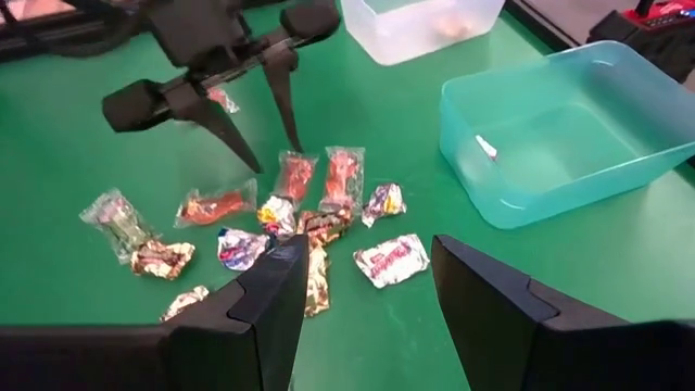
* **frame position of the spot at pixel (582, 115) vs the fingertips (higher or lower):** higher
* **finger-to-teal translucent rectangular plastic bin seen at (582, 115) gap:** 352 millimeters
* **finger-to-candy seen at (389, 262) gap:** 168 millimeters
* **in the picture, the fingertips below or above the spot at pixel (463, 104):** below
